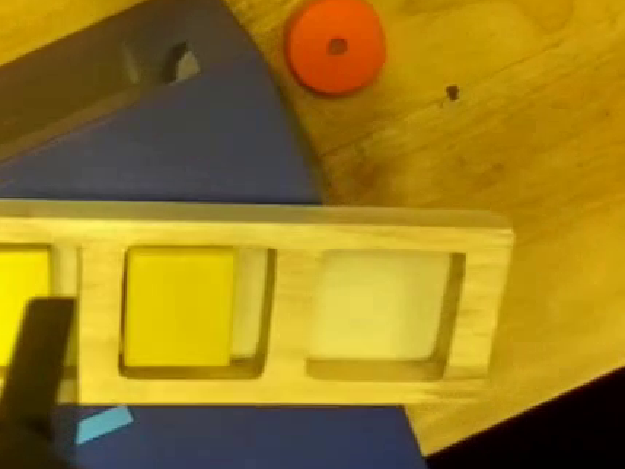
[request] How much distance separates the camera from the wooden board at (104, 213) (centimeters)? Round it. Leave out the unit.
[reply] 27
